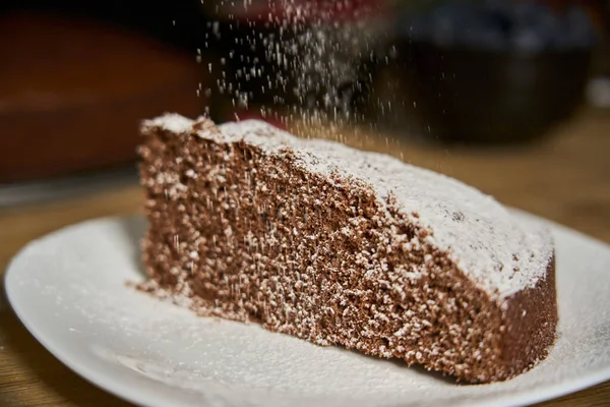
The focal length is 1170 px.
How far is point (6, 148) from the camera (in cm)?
64.0
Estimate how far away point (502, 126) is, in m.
0.745
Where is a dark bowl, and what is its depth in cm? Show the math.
Location: (479, 92)
Endpoints: (373, 98), (583, 90)
Apparent size = sqrt((583 - 373)**2 + (98 - 90)**2) = 210 px
Actual size ~ 13.0 cm
Distance from the camera = focal length * actual size / apparent size = 1170 * 13.0 / 210 = 72.4 cm
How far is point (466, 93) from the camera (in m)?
0.728
